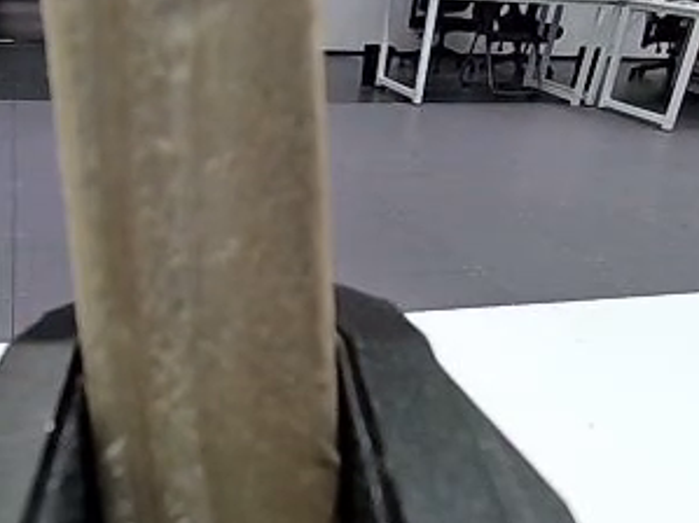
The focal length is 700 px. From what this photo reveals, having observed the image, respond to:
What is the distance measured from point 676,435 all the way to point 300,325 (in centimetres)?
43.3

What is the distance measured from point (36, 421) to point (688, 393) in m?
0.495

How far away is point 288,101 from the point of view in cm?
6.1

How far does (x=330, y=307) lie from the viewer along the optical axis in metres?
0.064

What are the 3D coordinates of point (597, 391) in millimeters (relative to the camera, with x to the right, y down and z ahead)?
(157, 84, 471)

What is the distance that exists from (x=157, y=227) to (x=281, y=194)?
0.011 metres

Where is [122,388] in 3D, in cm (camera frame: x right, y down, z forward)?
(-2.0, 1.1, 6.1)

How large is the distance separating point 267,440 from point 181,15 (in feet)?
0.122

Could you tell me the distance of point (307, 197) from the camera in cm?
6.2

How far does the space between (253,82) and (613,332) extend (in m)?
0.537

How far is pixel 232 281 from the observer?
61 millimetres

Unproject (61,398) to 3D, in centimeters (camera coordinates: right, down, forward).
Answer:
(-2.6, 1.3, 6.2)

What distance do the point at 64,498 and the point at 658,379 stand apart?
49.8 centimetres

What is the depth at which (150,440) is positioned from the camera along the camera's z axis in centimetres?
6.2

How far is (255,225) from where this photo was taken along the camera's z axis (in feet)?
0.199

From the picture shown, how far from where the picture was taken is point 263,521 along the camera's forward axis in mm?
64

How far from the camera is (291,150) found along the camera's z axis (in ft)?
0.200

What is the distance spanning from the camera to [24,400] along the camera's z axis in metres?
0.062
